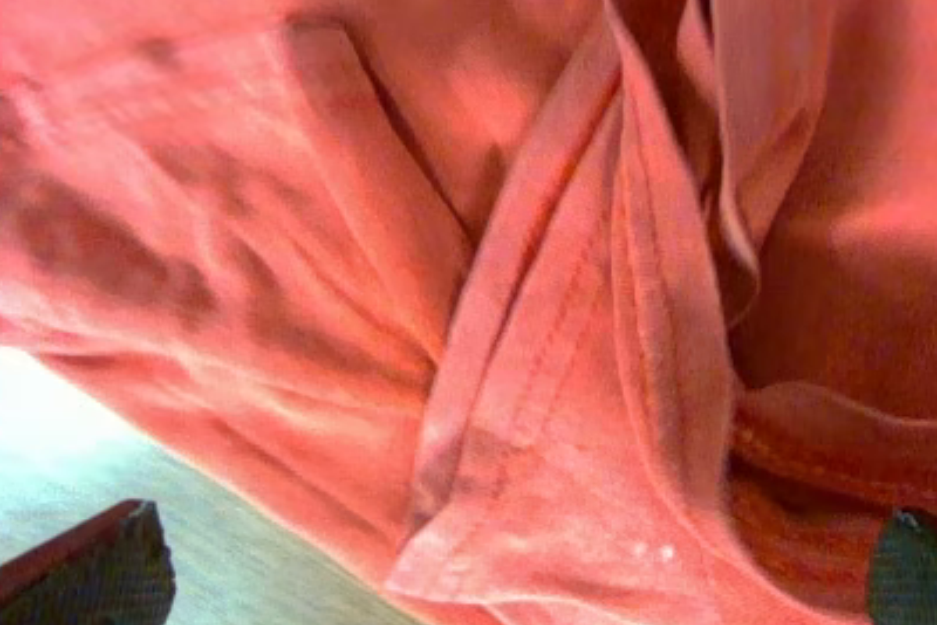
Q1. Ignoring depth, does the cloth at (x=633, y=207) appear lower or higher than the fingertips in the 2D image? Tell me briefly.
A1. The cloth at (x=633, y=207) is higher in the 2D image.

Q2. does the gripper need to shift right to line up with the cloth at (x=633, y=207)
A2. yes

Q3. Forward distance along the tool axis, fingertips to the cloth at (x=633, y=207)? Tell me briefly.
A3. 5cm in the pointing direction.

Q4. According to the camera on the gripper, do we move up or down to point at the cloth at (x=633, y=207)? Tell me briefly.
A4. Up, toward the cloth at (x=633, y=207).

